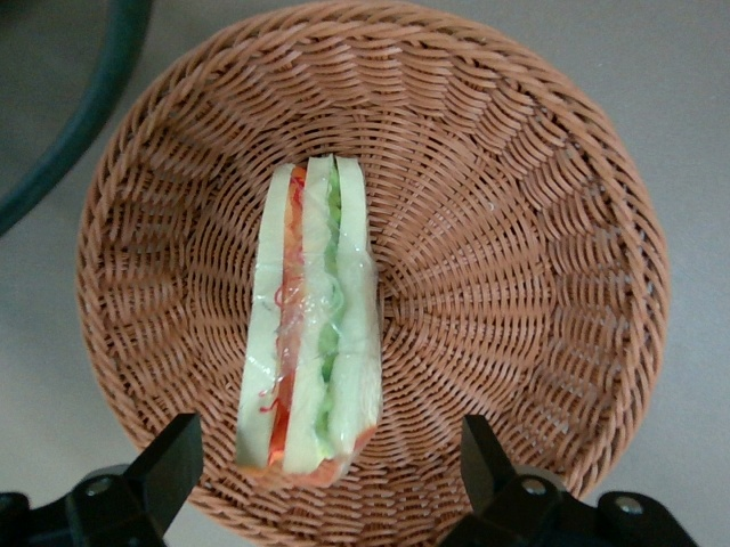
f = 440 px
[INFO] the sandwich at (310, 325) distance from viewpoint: 17 centimetres
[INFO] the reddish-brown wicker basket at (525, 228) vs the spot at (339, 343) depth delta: 6 centimetres
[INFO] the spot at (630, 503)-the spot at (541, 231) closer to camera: the spot at (630, 503)
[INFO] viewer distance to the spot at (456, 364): 25 centimetres
